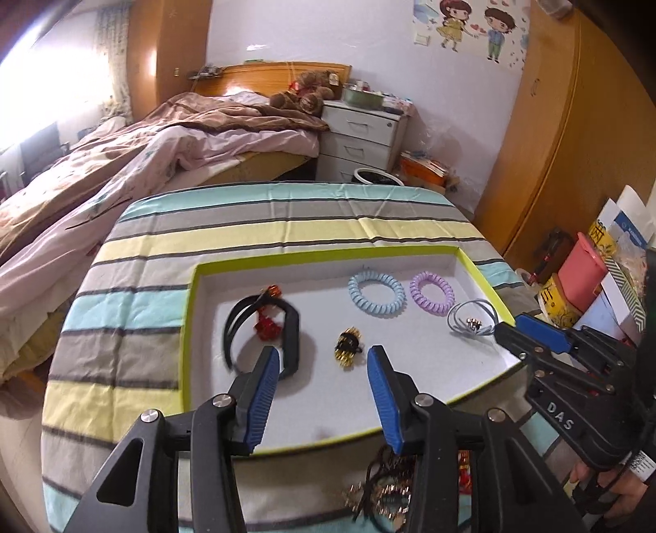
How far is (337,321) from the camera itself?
0.213 metres

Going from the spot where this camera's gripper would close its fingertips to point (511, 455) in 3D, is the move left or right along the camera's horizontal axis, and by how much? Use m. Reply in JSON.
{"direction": "right", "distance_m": 0.058}

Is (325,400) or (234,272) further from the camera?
(234,272)

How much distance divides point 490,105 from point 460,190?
0.653 meters

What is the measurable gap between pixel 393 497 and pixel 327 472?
4.6cm

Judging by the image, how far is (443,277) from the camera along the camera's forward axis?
272 mm

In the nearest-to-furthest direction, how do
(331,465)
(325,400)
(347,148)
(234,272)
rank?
(331,465) < (325,400) < (234,272) < (347,148)

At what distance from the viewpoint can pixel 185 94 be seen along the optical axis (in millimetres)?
1405

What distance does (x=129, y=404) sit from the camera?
131mm

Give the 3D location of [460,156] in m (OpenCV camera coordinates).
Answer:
(0.872, -0.848, 1.301)

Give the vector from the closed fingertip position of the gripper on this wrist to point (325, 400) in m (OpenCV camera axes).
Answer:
(0.000, 0.045, 0.034)

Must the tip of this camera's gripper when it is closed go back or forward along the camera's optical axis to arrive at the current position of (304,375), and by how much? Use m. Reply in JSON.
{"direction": "forward", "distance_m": 0.045}

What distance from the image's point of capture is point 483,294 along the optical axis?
23.6 centimetres

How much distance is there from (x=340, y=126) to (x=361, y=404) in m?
1.302

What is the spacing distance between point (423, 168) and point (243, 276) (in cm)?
141.5

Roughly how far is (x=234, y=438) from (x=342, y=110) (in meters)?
1.350

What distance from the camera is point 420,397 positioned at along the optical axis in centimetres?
7.8

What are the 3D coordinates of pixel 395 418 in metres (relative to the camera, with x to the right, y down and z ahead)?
(0.023, 0.043, 0.072)

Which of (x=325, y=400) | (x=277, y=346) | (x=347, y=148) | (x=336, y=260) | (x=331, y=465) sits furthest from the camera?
(x=347, y=148)

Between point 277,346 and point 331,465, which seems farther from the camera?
point 277,346

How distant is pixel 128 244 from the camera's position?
0.250 metres

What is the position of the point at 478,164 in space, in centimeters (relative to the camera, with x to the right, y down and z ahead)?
(99.7, -80.2, 128.1)

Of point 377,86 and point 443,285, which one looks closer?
point 443,285

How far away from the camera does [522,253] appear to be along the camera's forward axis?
0.783 metres

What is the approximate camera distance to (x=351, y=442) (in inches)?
5.79

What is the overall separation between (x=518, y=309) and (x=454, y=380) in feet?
0.525

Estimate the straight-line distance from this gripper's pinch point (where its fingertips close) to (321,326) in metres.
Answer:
0.077
